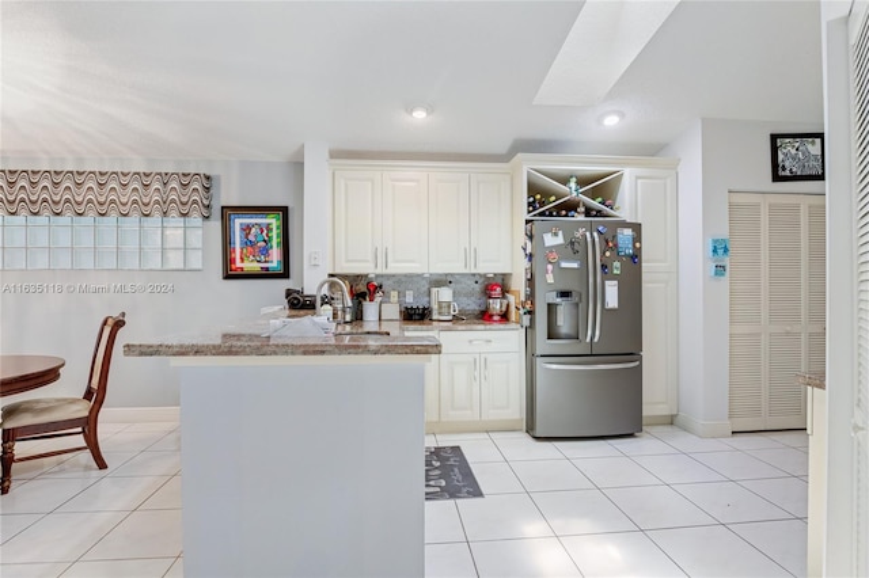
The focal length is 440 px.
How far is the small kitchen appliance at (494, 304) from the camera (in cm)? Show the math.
Opposite edges: (497, 282), (495, 322)
Actual span ≈ 37.4 cm
Apparent span = sqrt((497 - 495)^2 + (322 - 282)^2) = 40 px
Distance from the camera = focal length * actual span / apparent span = 440 * 37.4 / 40 = 411.4 cm
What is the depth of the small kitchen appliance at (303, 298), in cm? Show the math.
Opposite edges: (284, 295), (329, 303)
Actual span ≈ 37.3 cm
Apparent span = sqrt((329 - 284)^2 + (303 - 295)^2) = 46 px
Distance from the camera = focal length * actual span / apparent span = 440 * 37.3 / 46 = 356.8 cm
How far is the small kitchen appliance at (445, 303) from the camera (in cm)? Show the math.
Opposite edges: (443, 286), (443, 321)
Actual span ≈ 32.3 cm
Apparent span = 321 - 286 = 35 px
Distance from the camera = focal length * actual span / apparent span = 440 * 32.3 / 35 = 406.1 cm
